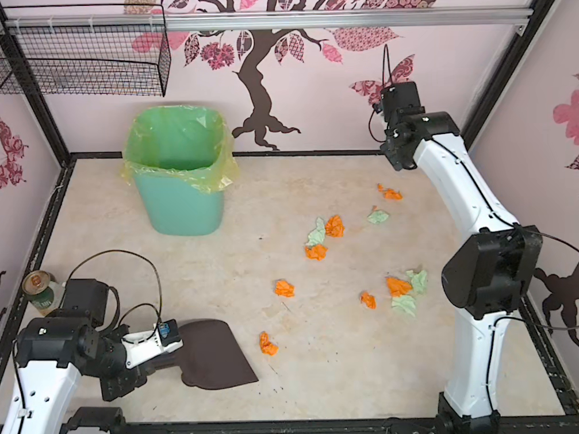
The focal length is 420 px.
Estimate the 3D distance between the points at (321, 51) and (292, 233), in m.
0.461
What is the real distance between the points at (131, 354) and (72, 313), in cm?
12.5
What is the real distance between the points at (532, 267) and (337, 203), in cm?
59.1
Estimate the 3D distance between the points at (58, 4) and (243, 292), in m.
0.756
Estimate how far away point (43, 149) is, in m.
1.174
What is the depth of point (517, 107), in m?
1.082
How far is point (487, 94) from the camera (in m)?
1.097
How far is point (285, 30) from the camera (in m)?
0.990
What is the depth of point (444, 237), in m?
1.042
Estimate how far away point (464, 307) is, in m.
0.577
